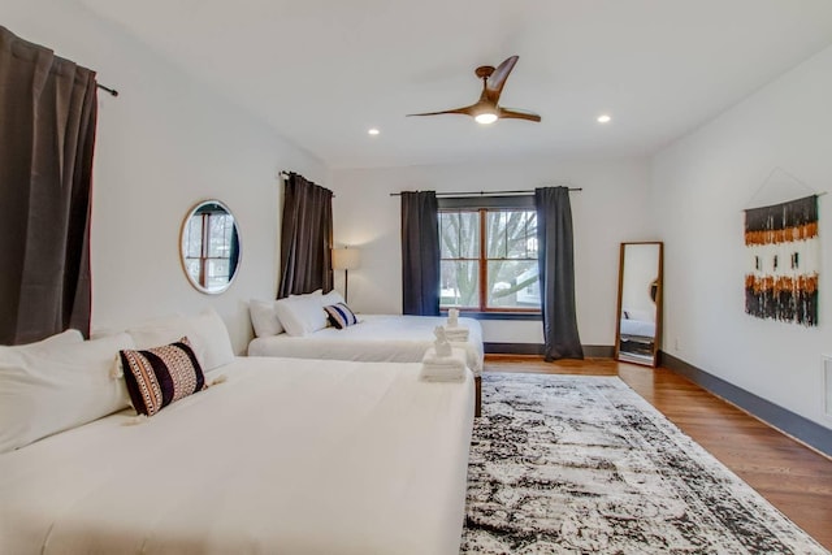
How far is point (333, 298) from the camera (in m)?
4.34
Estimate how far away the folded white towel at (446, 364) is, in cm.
212.9
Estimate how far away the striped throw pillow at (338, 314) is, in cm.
397.5
